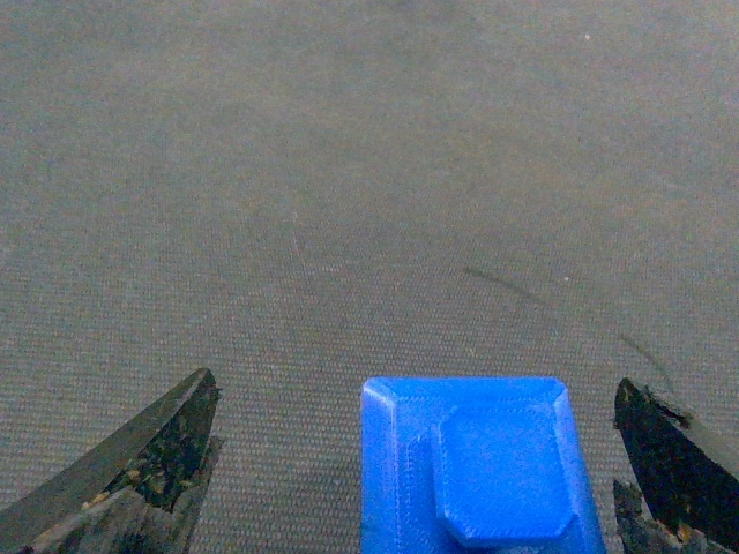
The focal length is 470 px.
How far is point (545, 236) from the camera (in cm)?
21.5
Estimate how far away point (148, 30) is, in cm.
31.1
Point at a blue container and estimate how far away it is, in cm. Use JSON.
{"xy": [473, 464], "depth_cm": 7.3}
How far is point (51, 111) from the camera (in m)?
0.25
